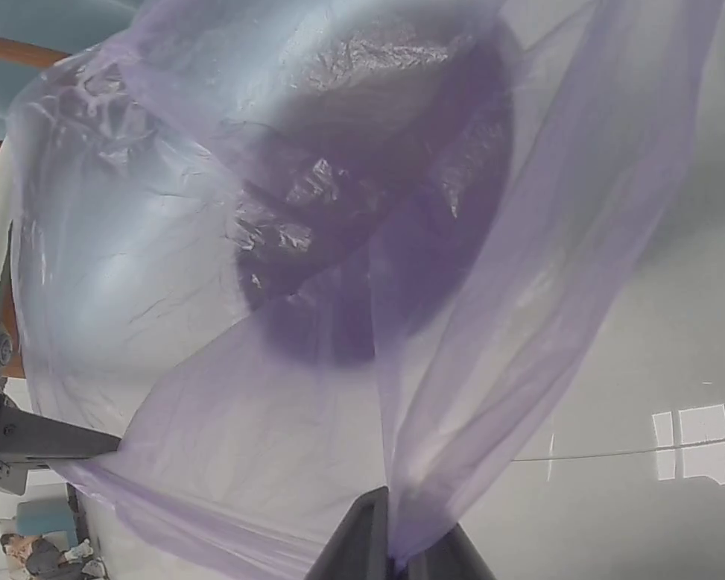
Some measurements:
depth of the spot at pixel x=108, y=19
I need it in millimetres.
around 557 mm
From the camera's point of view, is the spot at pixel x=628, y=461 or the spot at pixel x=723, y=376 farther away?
the spot at pixel x=628, y=461
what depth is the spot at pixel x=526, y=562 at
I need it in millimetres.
around 315 mm
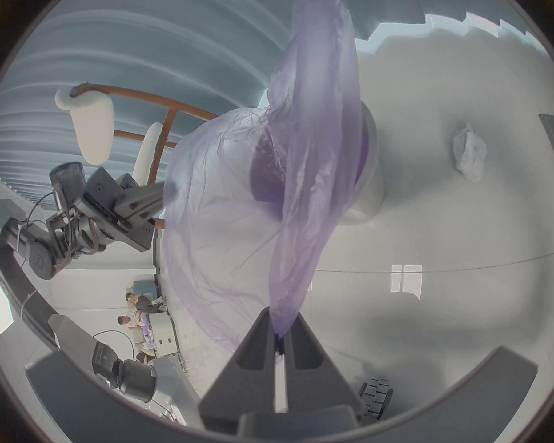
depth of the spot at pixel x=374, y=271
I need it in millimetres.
around 326 mm
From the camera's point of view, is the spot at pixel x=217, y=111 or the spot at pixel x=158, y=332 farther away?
the spot at pixel x=158, y=332
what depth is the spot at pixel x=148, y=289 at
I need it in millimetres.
around 2491 mm
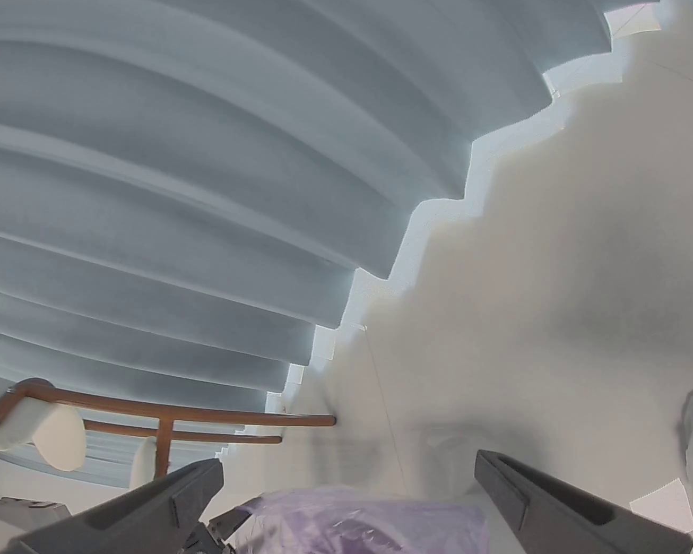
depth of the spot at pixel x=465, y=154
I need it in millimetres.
around 464 mm
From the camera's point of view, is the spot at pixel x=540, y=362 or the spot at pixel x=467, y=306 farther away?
the spot at pixel x=467, y=306
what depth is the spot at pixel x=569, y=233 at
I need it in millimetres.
around 311 mm
